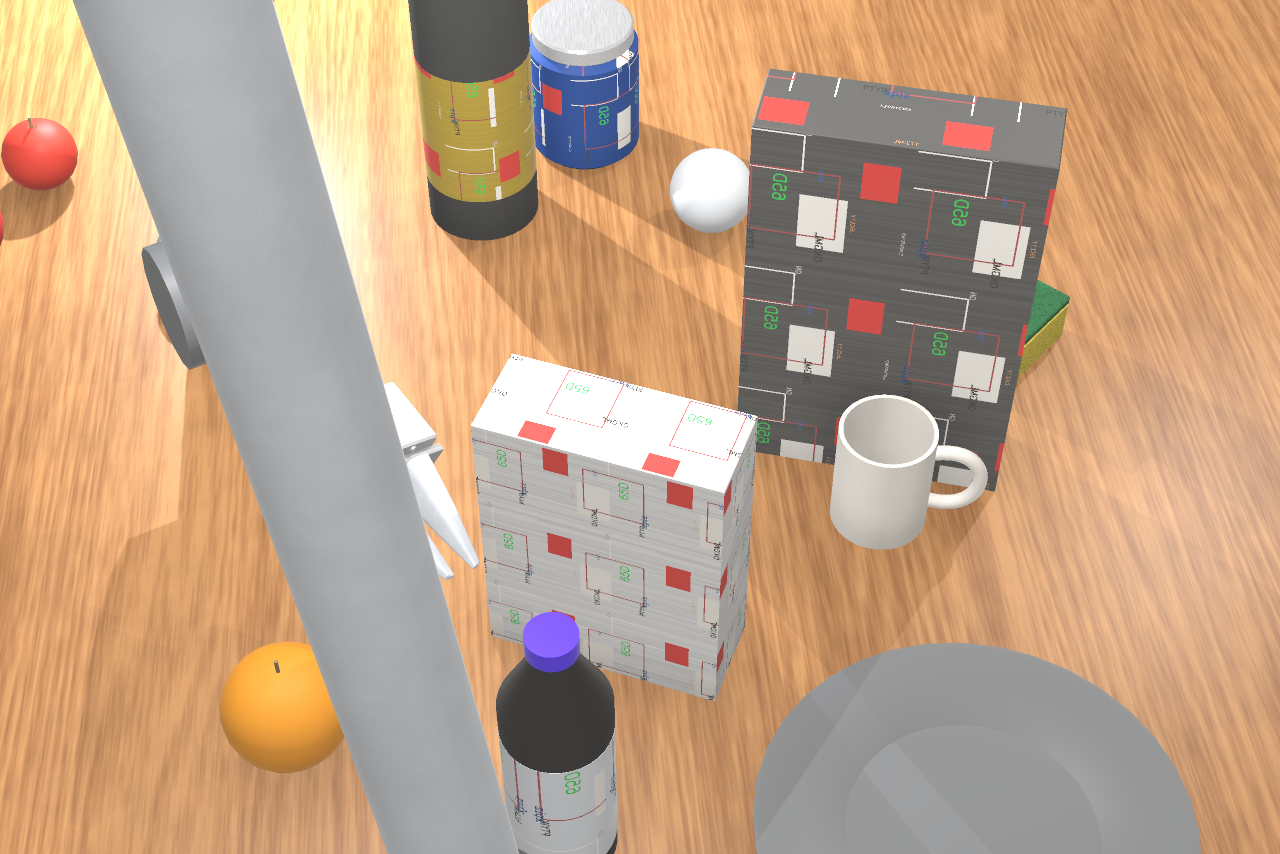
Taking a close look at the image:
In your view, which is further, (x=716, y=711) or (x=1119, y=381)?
(x=1119, y=381)

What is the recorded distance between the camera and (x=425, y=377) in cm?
142.8

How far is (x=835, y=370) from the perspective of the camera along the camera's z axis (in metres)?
1.297

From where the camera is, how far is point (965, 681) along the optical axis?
4.018ft

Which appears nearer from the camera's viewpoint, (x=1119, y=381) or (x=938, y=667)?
(x=938, y=667)

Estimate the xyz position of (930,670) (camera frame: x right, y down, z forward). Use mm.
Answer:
(186, 156, 1229)

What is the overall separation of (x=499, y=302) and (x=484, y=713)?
0.382 metres

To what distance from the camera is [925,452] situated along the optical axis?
4.278 ft

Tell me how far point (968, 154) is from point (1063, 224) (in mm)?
425

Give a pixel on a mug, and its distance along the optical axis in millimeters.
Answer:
(892, 490), 1268 millimeters

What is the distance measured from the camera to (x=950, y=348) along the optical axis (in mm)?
1259

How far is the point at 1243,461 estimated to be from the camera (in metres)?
1.368

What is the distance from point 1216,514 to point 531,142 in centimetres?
58.6

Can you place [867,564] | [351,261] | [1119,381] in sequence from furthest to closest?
1. [351,261]
2. [1119,381]
3. [867,564]

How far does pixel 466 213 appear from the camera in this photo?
151.3 centimetres

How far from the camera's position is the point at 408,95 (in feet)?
5.451

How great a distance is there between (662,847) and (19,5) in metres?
1.052

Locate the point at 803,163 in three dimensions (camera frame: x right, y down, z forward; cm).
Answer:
(10.0, -16.2, 117.6)
